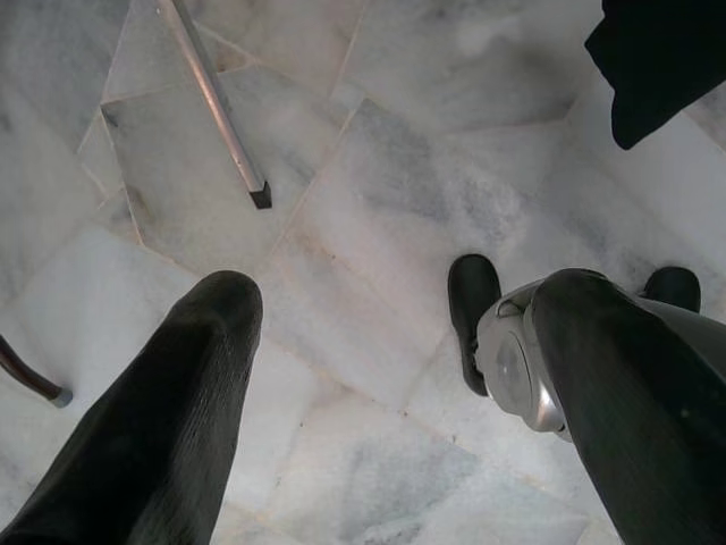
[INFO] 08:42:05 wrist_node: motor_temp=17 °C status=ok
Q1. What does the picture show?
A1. Two dark gripper fingers point down over a pale marble floor, with a metal leg and a grey device with black feet below.

Q2. how far is it the marble floor located at <374, 172> to point <329, 93>
Answer in inches. Answer in JSON.
A2. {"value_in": 4.7}

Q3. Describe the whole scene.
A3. The camera looks down at a floor of pale, grey-veined stone slabs, with two dark gripper fingers reaching in from the bottom. A slim metal leg with a black tip stands at the upper left, and a curved brown leg shows at the left edge. On the right are a silver-grey object, two rounded black foot-like shapes and a dark piece in the upper corner.

Q4. What's the camera's distance to the marble floor located at <374, 172> (inches)? Answer in JSON.
A4. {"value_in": 24.0}

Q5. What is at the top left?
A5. A thin metal leg with a black tip

Q6. Distance of point <311, 66> from the lens (inches)? Answer in JSON.
A6. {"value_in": 23.7}

Q7. What depth does the camera see point <423, 390> at (inches)? Answer in JSON.
A7. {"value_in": 24.9}

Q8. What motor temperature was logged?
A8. 17 °C

